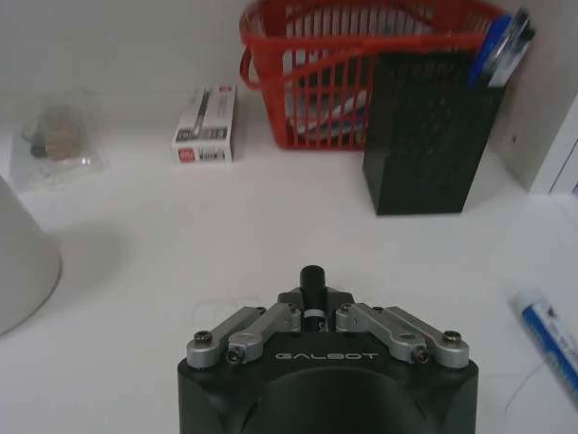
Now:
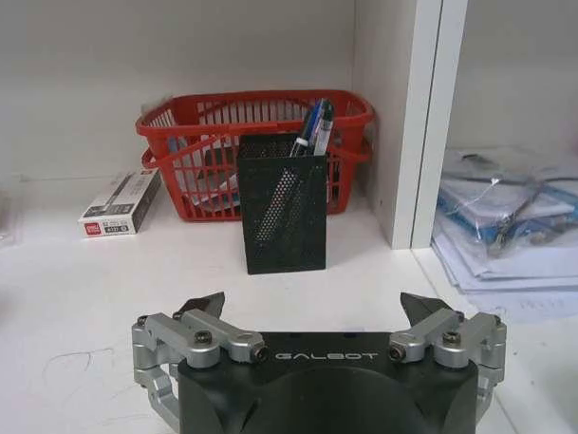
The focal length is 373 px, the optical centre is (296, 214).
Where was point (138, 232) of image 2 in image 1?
[234, 160]
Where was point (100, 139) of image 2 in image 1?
[169, 47]
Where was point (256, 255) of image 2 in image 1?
[391, 195]
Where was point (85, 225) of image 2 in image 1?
[179, 151]
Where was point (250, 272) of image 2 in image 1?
[379, 212]
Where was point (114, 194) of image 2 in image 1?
[199, 114]
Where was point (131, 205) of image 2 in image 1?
[225, 129]
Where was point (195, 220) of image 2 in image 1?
[296, 149]
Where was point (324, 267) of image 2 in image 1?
[460, 212]
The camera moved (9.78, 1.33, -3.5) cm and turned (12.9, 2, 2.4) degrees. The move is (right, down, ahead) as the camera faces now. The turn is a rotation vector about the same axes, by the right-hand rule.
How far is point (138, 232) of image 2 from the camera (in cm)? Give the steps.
Match in image 1: (234, 160)
Lens distortion: small
Corrected for the turn = (234, 160) rotated by (-12.9, -2, -2.4) degrees = (220, 247)
Shift in x = 220 - 138 = 82 px
Pixels from centre = 220 - 296 = -76 px
Depth = (focal length * move right - pixels from centre * move ahead) / shift = (373 * 9.78 - (-76) * (-3.5)) / 82 = (3647.94 - 266) / 82 = 3381.94 / 82 = 41.2 cm
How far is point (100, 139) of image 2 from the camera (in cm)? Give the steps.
Match in image 1: (169, 47)
Lens distortion: small
Corrected for the turn = (169, 47) rotated by (-12.9, -2, -2.4) degrees = (159, 144)
Shift in x = 159 - 100 = 59 px
Pixels from centre = 159 - 296 = -137 px
Depth = (focal length * move right - pixels from centre * move ahead) / shift = (373 * 9.78 - (-137) * (-3.5)) / 59 = (3647.94 - 479.5) / 59 = 3168.44 / 59 = 53.7 cm
